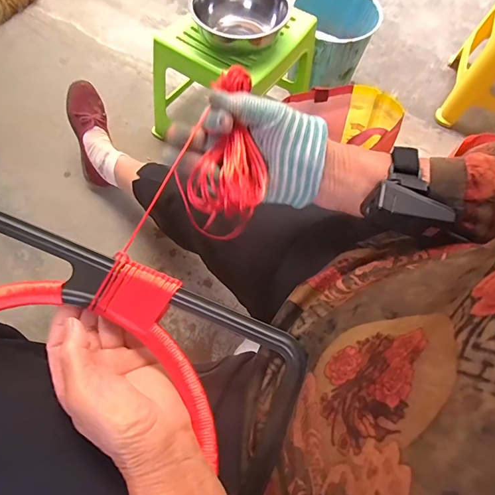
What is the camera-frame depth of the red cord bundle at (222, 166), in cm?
35.0
